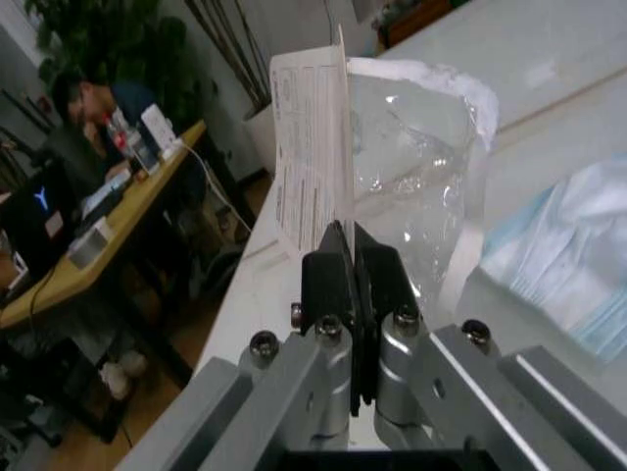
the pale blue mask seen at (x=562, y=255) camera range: 0.20 m
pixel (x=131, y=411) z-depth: 1.73 m
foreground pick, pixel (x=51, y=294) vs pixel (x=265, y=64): Pixel (x=51, y=294)
